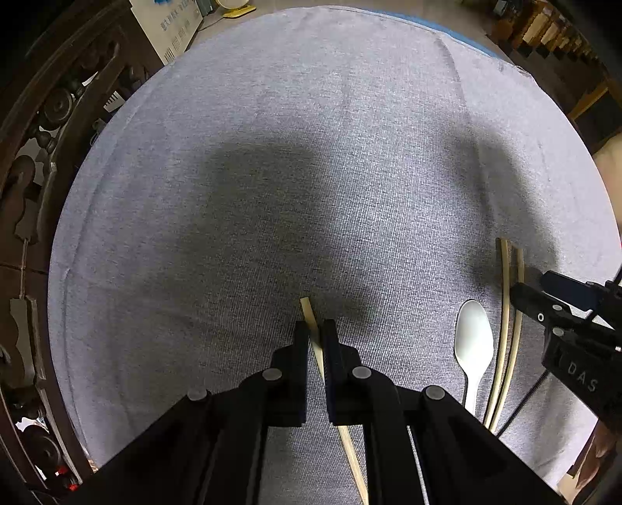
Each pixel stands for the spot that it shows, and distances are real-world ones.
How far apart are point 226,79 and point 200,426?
23.7 centimetres

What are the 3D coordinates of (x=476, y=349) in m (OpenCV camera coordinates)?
(0.105, 0.052, 0.117)

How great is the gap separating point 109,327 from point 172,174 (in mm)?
123

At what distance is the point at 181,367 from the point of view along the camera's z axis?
12.4 cm

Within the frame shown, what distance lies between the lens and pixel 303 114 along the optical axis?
142mm

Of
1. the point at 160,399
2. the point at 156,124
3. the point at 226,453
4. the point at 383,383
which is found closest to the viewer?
the point at 226,453

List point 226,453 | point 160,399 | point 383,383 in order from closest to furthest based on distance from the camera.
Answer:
point 226,453 < point 383,383 < point 160,399

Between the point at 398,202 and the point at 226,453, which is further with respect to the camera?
the point at 398,202

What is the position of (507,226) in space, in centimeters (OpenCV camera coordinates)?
(14.5, -2.9, 12.9)

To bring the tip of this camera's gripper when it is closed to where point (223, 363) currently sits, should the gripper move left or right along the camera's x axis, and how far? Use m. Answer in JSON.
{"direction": "left", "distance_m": 0.049}

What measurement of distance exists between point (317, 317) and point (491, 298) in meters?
0.115

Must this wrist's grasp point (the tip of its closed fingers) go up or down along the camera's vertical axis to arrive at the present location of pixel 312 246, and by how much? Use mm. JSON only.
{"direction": "up", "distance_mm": 46}

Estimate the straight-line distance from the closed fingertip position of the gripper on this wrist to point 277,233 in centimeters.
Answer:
5.6

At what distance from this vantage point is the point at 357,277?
5.02 inches

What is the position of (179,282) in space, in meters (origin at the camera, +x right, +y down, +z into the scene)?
(-0.080, 0.010, 0.130)

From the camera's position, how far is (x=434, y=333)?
12.2 centimetres

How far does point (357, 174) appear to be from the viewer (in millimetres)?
135

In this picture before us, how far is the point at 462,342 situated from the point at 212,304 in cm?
15.1

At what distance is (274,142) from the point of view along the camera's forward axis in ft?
0.459

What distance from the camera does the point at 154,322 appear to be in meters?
0.127

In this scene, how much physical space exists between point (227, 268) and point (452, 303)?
13.4 cm

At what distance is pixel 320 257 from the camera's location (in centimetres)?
12.9

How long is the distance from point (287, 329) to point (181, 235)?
0.286ft

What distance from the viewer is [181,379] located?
12.3cm

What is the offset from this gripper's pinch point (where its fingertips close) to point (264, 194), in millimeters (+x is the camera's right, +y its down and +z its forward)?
(-27, -78, 5)

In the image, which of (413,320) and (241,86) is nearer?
(413,320)

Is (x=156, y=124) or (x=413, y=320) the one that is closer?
(x=413, y=320)
